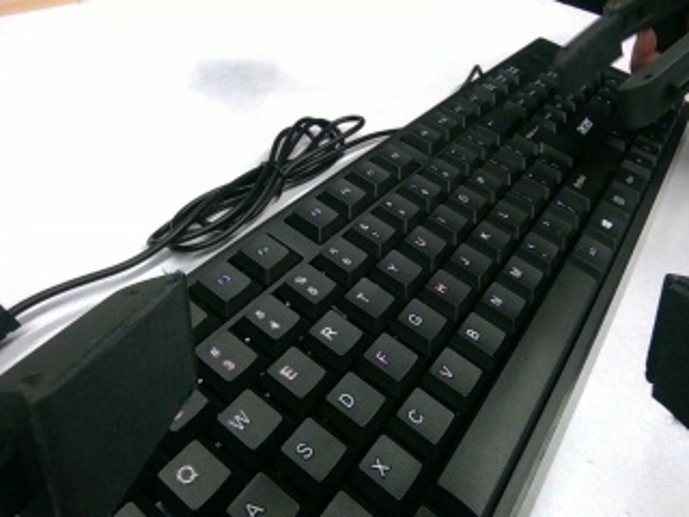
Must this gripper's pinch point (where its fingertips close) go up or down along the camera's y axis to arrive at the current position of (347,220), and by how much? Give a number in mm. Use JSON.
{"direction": "up", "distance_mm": 23}

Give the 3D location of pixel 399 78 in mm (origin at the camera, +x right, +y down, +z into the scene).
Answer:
(39, -127, 328)

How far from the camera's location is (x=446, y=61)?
0.352m

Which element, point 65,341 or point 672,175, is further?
point 672,175

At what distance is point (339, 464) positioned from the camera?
0.420 ft

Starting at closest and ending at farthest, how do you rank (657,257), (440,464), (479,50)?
(440,464), (657,257), (479,50)

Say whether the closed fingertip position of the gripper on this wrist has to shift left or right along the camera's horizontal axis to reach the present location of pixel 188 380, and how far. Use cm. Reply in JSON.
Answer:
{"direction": "left", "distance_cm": 4.7}

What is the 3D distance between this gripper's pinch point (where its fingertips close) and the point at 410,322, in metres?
0.050

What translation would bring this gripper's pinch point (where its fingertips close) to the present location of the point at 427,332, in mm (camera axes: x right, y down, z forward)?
(10, 18, 46)

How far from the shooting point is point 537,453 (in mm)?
140

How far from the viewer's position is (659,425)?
0.533 feet

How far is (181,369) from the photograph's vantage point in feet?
0.282

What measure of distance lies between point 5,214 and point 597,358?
25.1 centimetres

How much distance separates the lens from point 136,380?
73 millimetres

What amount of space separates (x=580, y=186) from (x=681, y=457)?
0.131 m

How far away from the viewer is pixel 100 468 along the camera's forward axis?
0.066 meters

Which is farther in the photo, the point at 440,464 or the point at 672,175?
the point at 672,175

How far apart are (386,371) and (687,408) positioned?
0.288 ft

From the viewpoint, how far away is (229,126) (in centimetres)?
26.8

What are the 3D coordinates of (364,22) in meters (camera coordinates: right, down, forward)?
(0.018, -0.198, 0.390)

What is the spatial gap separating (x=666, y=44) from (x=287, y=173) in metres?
0.221

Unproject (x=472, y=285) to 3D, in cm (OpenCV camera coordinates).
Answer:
(5.0, 1.1, 17.9)

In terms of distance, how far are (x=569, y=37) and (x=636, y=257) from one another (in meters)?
0.285

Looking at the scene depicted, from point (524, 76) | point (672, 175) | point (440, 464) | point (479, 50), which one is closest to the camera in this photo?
point (440, 464)

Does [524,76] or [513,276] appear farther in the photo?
[524,76]

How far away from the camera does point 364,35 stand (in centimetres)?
37.2

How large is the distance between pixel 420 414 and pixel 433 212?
0.304 ft
